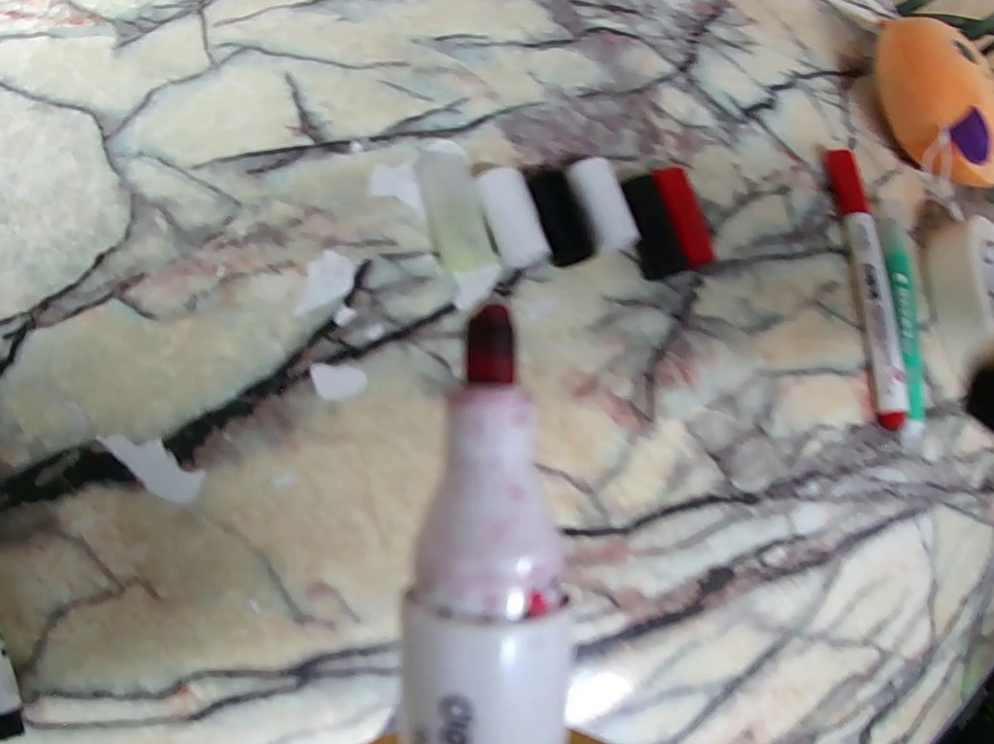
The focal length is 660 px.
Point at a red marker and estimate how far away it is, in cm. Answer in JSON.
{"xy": [489, 633], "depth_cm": 4.8}
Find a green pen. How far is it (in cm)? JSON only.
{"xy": [903, 311], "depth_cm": 27.3}
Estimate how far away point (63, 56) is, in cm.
15.8
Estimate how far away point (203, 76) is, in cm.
17.7
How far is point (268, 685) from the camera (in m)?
0.162
